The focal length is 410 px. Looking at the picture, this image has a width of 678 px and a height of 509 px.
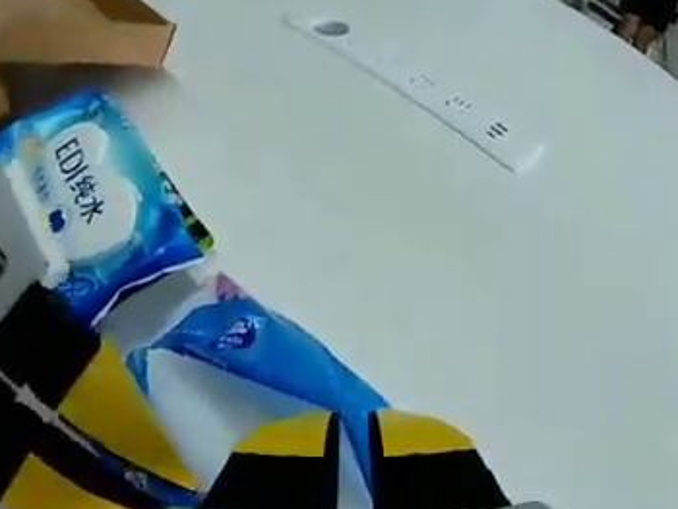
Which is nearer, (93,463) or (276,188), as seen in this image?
(93,463)

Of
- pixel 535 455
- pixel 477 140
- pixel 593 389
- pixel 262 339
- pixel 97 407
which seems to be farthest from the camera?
pixel 477 140

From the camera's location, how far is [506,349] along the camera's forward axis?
214mm

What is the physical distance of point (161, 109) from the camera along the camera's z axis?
29.7cm

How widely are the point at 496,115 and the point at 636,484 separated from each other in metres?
0.322

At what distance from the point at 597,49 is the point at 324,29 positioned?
1.533 feet

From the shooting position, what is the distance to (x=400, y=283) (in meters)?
0.231

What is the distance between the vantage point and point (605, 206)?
0.956 feet

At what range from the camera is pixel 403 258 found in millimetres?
241

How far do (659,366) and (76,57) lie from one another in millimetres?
483

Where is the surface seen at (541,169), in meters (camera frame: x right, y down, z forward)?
(0.168, -0.070, 0.305)

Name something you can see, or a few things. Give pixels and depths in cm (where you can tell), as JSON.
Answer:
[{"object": "brown cardboard shoe box", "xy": [53, 18]}, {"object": "white tabletop", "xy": [547, 318], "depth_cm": 22.7}, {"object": "desk", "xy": [508, 279], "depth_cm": 24.0}, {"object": "white strip", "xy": [411, 86], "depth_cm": 34.7}, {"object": "soft blue-and-white plastic pack", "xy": [246, 357], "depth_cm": 15.0}]

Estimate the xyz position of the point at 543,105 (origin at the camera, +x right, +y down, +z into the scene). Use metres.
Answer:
(0.211, -0.153, 0.364)

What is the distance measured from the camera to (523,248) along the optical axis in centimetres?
25.5

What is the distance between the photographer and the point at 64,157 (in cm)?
20.8

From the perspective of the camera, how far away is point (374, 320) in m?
0.217

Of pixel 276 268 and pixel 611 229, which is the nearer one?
pixel 276 268

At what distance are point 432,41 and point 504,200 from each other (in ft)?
0.793
